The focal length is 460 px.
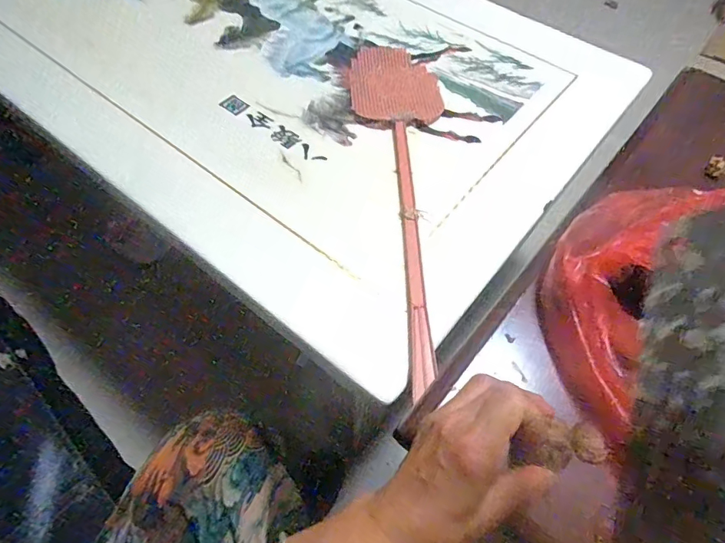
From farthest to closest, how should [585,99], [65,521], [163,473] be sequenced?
[585,99]
[65,521]
[163,473]

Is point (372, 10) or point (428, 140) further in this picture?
point (372, 10)

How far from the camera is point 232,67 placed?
652 mm

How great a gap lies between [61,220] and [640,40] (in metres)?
1.88

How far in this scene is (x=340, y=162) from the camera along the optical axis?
568 millimetres

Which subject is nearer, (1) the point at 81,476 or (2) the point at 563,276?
(2) the point at 563,276

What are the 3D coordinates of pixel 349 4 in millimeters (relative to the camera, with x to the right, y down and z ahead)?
(-21, -427, 739)

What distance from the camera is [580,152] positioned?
0.58 meters

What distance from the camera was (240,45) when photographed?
67.9 cm

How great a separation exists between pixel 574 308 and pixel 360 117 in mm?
370

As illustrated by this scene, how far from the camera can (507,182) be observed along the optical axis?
1.820ft

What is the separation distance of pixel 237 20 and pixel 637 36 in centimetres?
151.2

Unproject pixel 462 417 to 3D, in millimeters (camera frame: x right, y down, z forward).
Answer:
(61, 89, 281)

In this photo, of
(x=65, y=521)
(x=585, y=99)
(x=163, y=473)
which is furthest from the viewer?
(x=585, y=99)

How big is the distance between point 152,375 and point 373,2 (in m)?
0.65

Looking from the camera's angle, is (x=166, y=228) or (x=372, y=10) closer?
(x=166, y=228)

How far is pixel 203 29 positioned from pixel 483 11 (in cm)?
44.5

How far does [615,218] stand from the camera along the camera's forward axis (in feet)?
1.23

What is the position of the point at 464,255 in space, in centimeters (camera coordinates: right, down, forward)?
(10.9, -1.8, 49.7)

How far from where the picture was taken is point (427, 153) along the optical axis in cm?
56.3

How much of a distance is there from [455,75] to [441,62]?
0.111 feet

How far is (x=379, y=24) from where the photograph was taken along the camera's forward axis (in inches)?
27.91

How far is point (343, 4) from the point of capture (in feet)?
2.42
